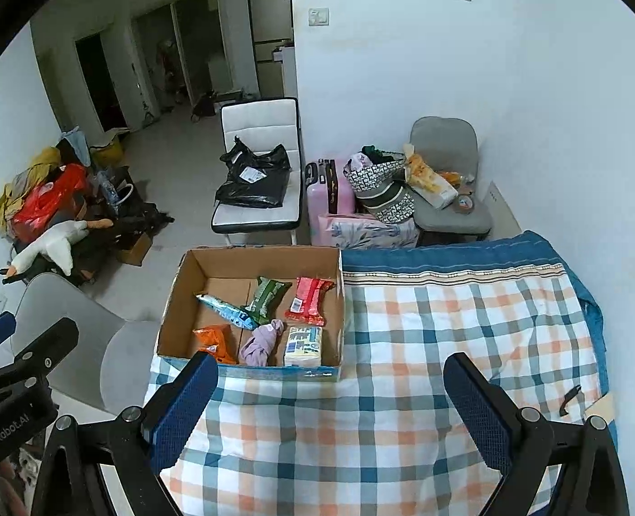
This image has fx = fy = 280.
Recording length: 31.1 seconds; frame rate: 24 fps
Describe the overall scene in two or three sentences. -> An open cardboard box with colourful packets, a crumpled cloth and a small pack sits on a checked cover, with black gripper jaws along the lower edge of the view. Behind it are chairs holding bags, a pink suitcase and white walls. A cluttered pile with a white stuffed toy is on the left.
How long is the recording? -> 31.1 seconds
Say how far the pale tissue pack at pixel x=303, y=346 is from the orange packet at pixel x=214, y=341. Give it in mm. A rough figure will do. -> 181
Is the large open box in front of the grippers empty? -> No, it holds several items.
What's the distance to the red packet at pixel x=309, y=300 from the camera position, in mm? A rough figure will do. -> 576
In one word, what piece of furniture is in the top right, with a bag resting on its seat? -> Chair
